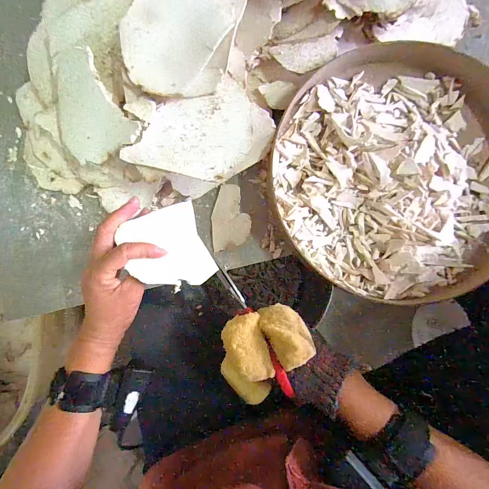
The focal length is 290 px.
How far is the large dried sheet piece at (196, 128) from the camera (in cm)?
30.7
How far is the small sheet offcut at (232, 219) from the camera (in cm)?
37.2
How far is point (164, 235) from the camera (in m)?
0.319
